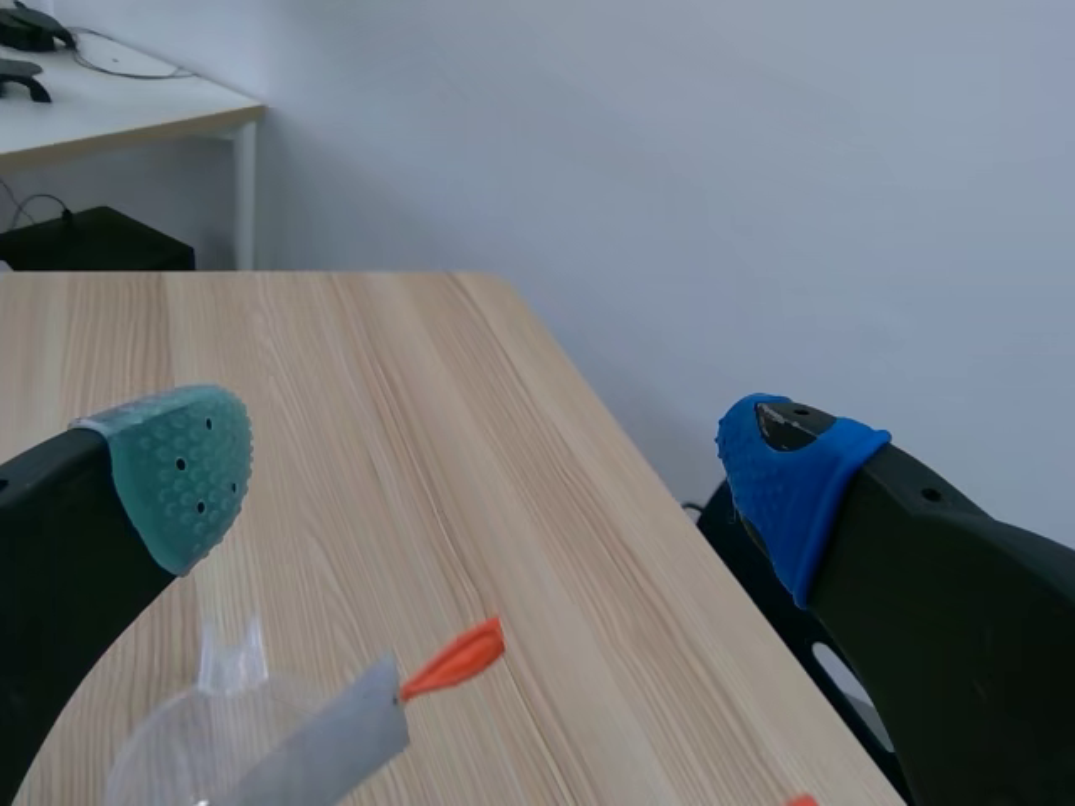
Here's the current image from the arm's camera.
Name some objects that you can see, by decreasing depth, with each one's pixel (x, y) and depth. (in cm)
black electronic device: [103, 237]; 138.6 cm
white desk: [88, 111]; 112.0 cm
clear plastic container: [202, 741]; 30.8 cm
orange plastic object: [482, 645]; 25.8 cm
black electronic device: [958, 622]; 7.3 cm

